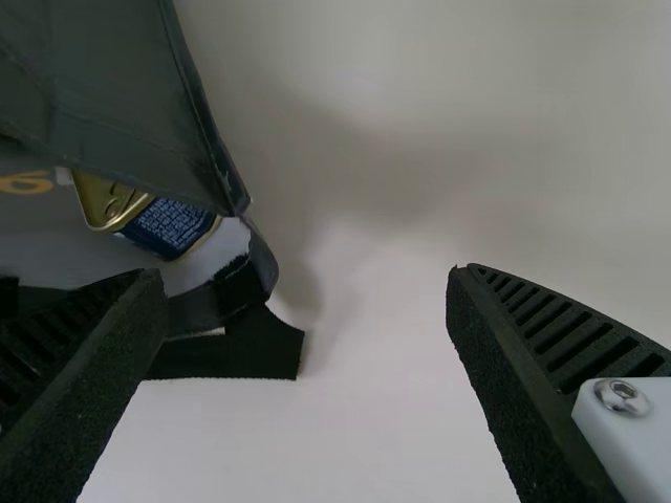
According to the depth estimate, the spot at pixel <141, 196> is 8.1 inches from the camera.
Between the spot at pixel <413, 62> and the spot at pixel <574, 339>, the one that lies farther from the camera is the spot at pixel <413, 62>.
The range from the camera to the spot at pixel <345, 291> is 8.8 inches.
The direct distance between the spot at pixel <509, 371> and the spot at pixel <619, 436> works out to 0.9 inches.
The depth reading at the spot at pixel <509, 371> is 3.0 inches.
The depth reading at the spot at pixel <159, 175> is 5.2 inches.
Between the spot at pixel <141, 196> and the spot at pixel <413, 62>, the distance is 6.6 inches.
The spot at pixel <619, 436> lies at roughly 2.2 inches from the camera.
